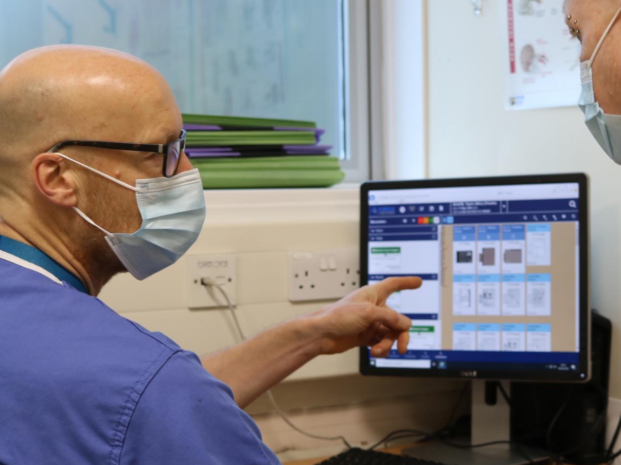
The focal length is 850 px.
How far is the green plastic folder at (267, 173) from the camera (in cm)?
193.8
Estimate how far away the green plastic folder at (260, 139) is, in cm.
190.9
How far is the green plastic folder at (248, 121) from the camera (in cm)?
191.0
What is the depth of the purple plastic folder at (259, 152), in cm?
194.8
